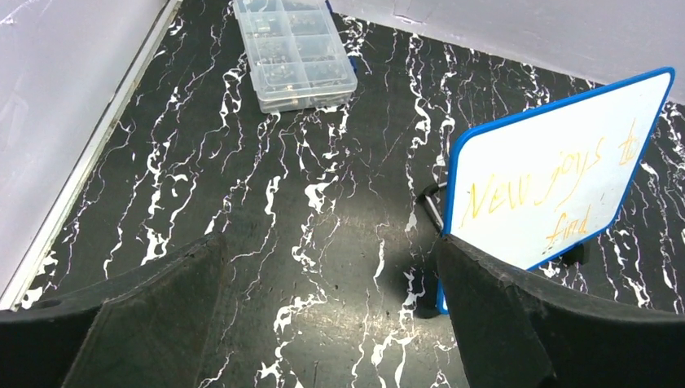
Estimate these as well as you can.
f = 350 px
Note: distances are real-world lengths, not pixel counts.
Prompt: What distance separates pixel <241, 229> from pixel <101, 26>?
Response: ~30.7 centimeters

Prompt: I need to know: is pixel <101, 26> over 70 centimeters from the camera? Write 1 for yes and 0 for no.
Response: 0

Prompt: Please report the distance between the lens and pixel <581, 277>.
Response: ~45.6 centimeters

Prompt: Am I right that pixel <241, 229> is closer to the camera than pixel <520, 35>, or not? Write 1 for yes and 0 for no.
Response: 1

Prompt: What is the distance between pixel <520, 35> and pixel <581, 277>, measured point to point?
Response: ~40.7 centimeters

